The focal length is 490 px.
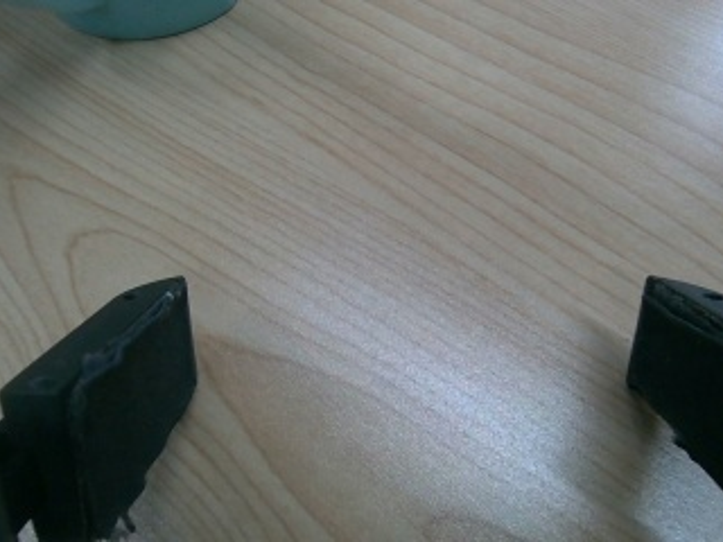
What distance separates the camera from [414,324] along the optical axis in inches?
4.15

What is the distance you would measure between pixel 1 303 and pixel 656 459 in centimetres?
14.1

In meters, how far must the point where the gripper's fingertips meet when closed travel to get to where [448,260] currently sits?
0.013

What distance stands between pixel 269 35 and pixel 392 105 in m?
0.047

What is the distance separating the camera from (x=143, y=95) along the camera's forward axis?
0.139 meters

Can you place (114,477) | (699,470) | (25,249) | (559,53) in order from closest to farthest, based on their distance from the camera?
1. (114,477)
2. (699,470)
3. (25,249)
4. (559,53)

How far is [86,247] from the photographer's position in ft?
0.381

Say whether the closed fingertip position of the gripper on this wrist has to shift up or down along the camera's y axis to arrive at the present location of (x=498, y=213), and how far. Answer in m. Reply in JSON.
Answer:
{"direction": "up", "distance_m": 0.020}

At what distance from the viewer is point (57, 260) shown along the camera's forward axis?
0.376ft

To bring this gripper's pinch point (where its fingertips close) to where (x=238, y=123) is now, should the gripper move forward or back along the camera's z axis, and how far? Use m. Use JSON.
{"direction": "forward", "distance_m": 0.021}

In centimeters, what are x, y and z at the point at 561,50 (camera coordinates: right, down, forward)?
(5.9, -6.5, 14.4)

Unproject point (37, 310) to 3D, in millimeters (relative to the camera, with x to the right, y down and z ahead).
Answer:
(-72, 9, 109)

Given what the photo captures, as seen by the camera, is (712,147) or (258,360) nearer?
(258,360)

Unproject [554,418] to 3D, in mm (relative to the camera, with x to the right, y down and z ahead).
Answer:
(38, 29, 96)

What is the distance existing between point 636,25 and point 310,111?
0.342ft

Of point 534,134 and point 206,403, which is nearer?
point 206,403

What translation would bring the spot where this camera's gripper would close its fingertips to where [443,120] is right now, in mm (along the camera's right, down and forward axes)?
(12, -47, 20)

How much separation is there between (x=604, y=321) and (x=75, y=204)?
0.417ft

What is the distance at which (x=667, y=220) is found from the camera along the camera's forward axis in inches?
4.58

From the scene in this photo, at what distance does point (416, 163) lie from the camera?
0.125 m

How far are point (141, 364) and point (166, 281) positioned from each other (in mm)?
21

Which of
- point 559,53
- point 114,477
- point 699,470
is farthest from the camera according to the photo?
point 559,53

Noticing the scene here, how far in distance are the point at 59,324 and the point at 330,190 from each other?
6.8 centimetres

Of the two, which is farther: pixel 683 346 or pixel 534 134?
pixel 534 134

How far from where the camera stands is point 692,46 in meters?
0.144

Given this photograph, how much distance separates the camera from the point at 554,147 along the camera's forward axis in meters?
0.127

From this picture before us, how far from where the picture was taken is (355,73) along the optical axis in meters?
0.141
